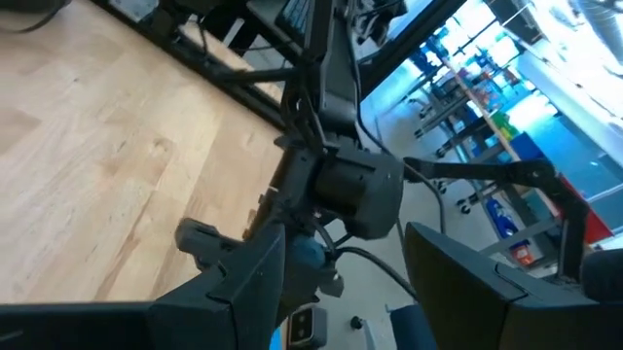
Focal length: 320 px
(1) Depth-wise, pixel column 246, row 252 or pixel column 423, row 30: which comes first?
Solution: pixel column 246, row 252
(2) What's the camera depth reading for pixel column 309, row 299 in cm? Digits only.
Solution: 33
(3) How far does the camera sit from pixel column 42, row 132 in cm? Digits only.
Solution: 35
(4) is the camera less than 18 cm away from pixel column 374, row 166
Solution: No.
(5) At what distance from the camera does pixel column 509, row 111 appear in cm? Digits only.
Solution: 444
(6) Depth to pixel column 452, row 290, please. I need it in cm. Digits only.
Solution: 7
